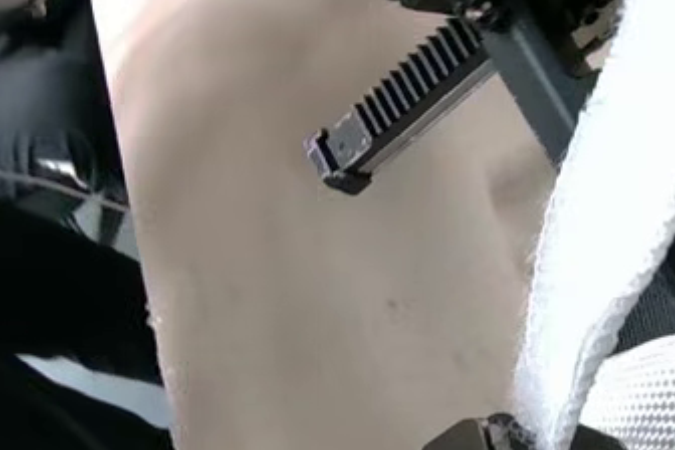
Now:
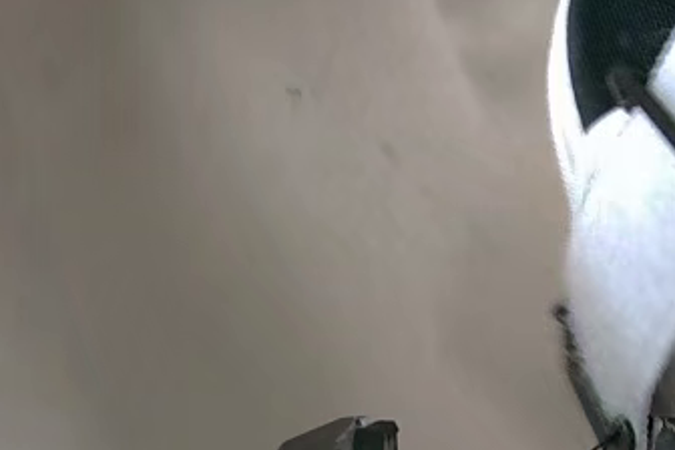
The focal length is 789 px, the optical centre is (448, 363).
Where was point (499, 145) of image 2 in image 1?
hidden
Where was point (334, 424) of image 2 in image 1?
on the gripper
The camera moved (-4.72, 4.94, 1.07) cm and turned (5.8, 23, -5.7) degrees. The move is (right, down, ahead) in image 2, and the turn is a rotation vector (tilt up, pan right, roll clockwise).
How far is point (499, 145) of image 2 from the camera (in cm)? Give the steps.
Match in image 1: hidden, so can't triangulate
Depth by eye ~ 15.8 cm
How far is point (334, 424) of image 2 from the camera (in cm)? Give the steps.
Match in image 1: it moves with the camera, so can't triangulate
Depth by eye ~ 8.8 cm
